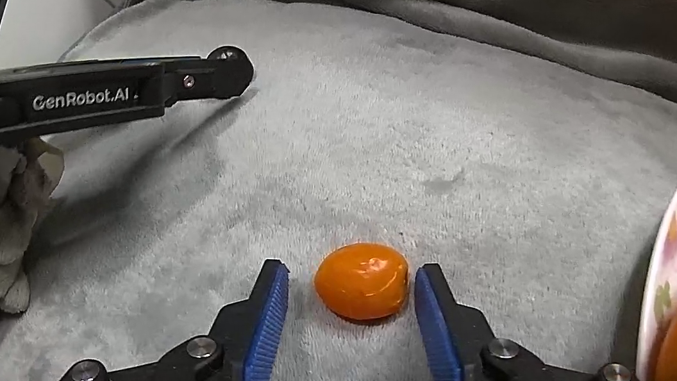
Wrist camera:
In reality, the small orange kumquat-like fruit is 3.0 cm wide.
Relative to the camera, the small orange kumquat-like fruit sits at a depth of 11.1 cm.
